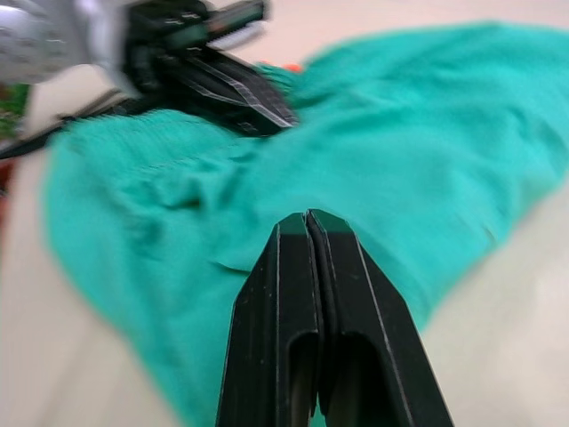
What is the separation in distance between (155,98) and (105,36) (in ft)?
0.12

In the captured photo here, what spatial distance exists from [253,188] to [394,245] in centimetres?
5.8

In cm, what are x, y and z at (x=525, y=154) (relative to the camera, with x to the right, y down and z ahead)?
(9.9, -2.3, 14.2)

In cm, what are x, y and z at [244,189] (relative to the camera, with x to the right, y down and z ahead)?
(-1.6, -0.9, 14.0)

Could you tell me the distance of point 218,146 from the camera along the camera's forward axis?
0.558 ft

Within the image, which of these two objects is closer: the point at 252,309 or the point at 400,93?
the point at 252,309

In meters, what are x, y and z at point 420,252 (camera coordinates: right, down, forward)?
(0.044, 0.014, 0.113)

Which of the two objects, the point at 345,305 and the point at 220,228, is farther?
the point at 220,228

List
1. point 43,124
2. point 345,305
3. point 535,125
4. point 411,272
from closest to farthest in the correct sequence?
point 345,305
point 411,272
point 535,125
point 43,124

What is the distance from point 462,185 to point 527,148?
0.04m

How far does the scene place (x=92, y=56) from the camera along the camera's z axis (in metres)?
0.20

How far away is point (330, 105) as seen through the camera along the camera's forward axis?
0.547 ft

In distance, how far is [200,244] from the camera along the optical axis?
0.425 feet

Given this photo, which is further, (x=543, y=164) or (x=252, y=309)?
(x=543, y=164)

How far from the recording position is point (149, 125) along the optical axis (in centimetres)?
17.8

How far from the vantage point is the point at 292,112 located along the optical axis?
160 millimetres

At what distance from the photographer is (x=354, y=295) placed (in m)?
0.06

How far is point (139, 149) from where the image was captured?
16.9cm

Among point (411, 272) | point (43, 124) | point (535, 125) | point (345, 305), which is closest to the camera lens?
point (345, 305)

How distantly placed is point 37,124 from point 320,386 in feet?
1.23

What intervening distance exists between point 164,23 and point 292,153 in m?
0.09

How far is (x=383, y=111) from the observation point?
0.521 feet

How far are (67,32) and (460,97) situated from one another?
0.698 feet
